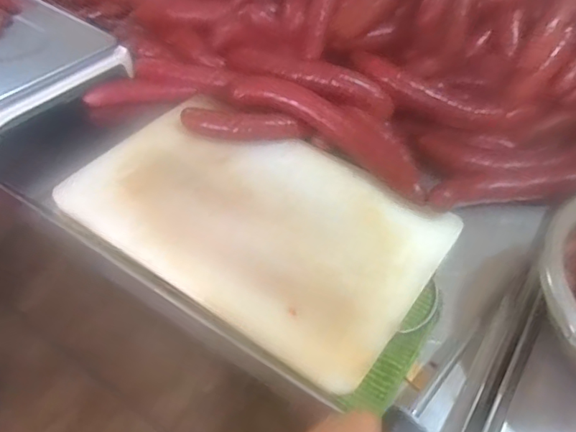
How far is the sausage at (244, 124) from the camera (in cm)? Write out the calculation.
Endpoints: (180, 121), (308, 131)
Physical size ≈ 17.8 cm
Apparent size = √((308 - 180)² + (131 - 121)²) = 128 px
Focal length ≈ 520 px
Depth = focal length × physical size / apparent size = 520 × 17.8 / 128 = 72.3 cm
